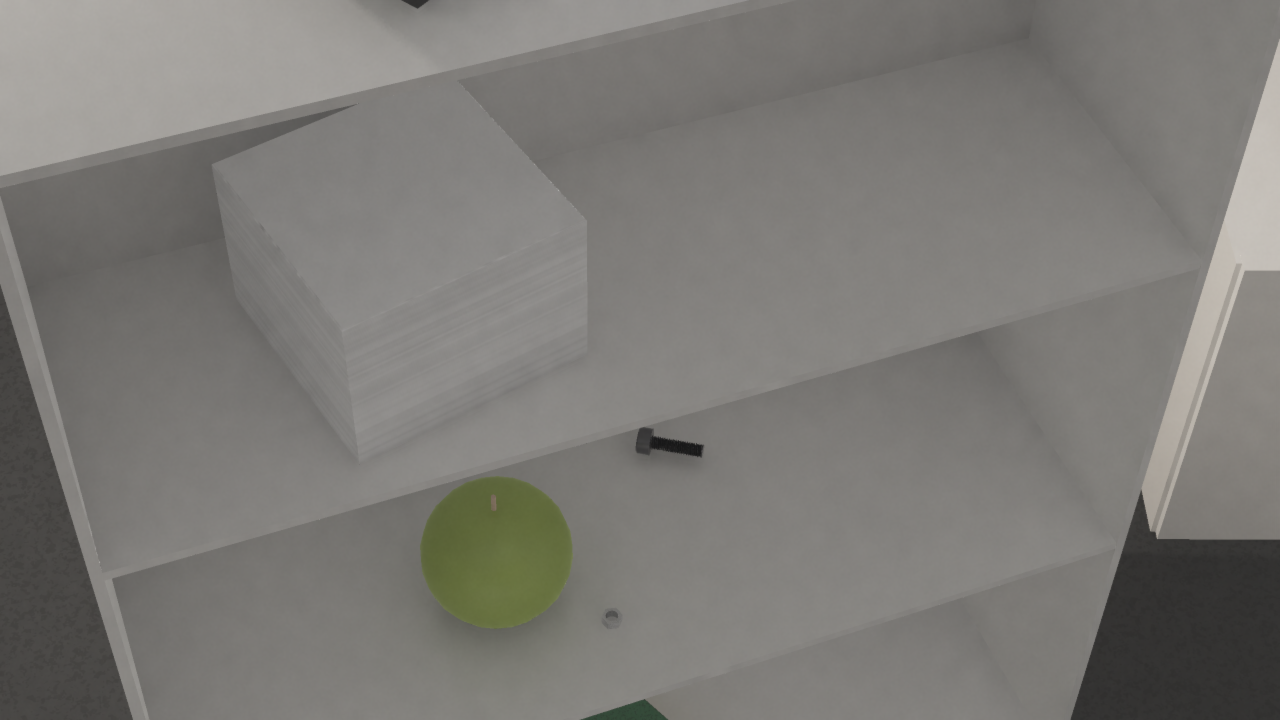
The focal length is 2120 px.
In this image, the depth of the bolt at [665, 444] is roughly 1176 millimeters.
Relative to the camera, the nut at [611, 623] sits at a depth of 1102 millimeters.
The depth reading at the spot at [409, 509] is 1156 millimeters.
